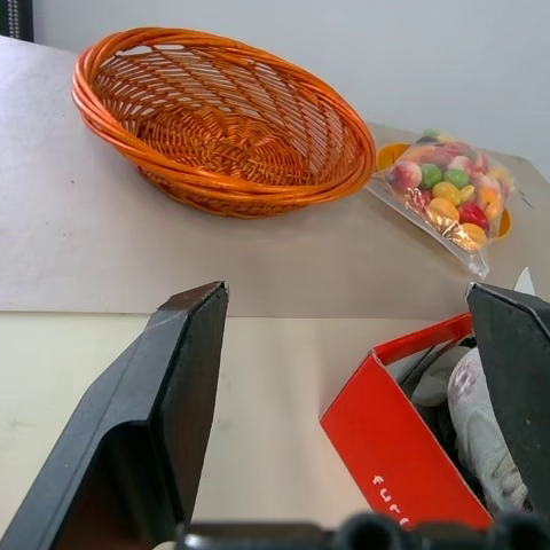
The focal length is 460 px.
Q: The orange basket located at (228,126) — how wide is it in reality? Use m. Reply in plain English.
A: The real-world width of the orange basket located at (228,126) is close to 0.222 metres.
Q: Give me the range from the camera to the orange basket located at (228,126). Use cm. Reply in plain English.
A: Measured from the camera, the orange basket located at (228,126) is 42.7 centimetres away.
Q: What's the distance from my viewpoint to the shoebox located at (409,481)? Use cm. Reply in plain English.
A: The z-distance from the camera to the shoebox located at (409,481) is 21.3 centimetres.
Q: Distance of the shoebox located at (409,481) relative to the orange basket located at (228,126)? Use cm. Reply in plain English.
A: Straight-line distance, the orange basket located at (228,126) to the shoebox located at (409,481): 34.4 centimetres.
